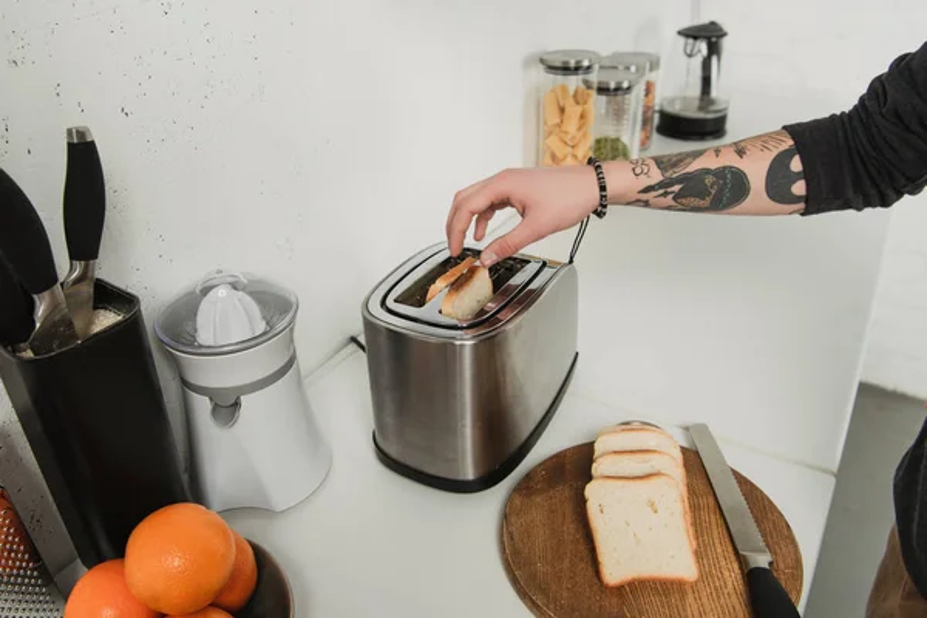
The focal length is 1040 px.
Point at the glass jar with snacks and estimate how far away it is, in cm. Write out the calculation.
Position in the image: (566, 107)
Edges: (563, 164), (570, 50)
Size in the image = sqrt((570 - 563)^2 + (164 - 50)^2) = 114 px
Real size: about 16.5 cm
Distance = focal length * real size / size in the image = 1040 * 16.5 / 114 = 150.5 cm
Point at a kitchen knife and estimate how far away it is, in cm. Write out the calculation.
Position in the image: (82, 224)
Edges: (82, 339), (84, 127)
Size in the image = sqrt((84 - 82)^2 + (339 - 127)^2) = 212 px
Real size: about 17.1 cm
Distance = focal length * real size / size in the image = 1040 * 17.1 / 212 = 83.9 cm
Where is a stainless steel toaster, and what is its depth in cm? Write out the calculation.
Position in the image: (467, 368)
Edges: (402, 473), (535, 260)
Size in the image = sqrt((535 - 402)^2 + (473 - 260)^2) = 251 px
Real size: about 24.2 cm
Distance = focal length * real size / size in the image = 1040 * 24.2 / 251 = 100.3 cm
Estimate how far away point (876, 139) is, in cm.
106.1
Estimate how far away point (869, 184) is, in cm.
108.1
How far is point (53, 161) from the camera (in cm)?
88.4
